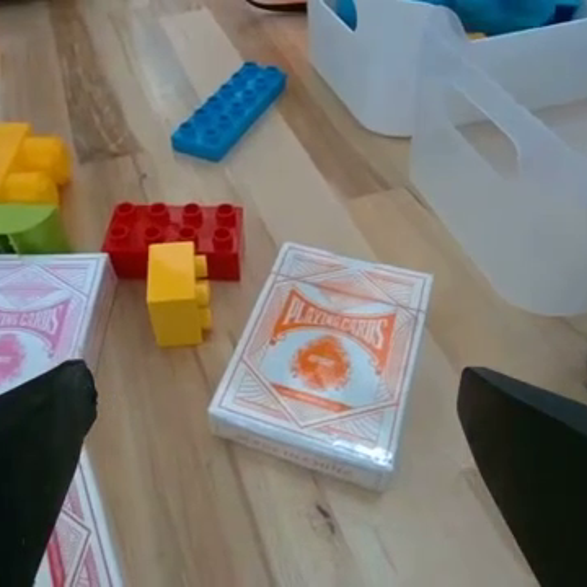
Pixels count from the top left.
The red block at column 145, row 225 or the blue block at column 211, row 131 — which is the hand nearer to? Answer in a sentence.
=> Relative to the fingertips, the closer of the red block at column 145, row 225 and the blue block at column 211, row 131 is the red block.
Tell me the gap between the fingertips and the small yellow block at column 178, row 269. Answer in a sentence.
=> The gap between the jaw tips and the small yellow block at column 178, row 269 is about 4.5 in.
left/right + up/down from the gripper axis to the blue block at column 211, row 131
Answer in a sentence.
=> The alignment correction needed for the blue block at column 211, row 131 in the gripper frame is 0.8 in left and 1.4 in up.
